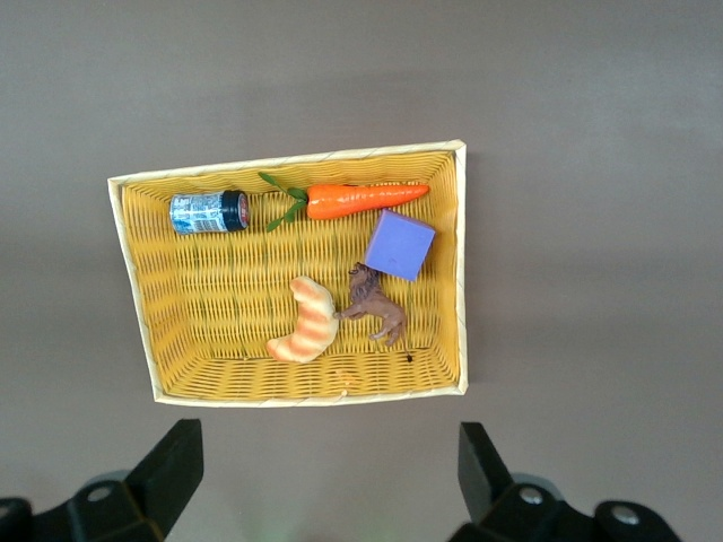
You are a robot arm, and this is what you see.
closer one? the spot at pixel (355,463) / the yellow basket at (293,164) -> the yellow basket at (293,164)
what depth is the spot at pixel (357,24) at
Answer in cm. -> around 49 centimetres
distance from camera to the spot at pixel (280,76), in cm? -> around 51 centimetres
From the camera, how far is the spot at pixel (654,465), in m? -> around 0.59 metres
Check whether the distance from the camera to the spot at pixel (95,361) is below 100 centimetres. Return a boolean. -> true
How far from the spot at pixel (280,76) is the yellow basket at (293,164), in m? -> around 0.13 metres
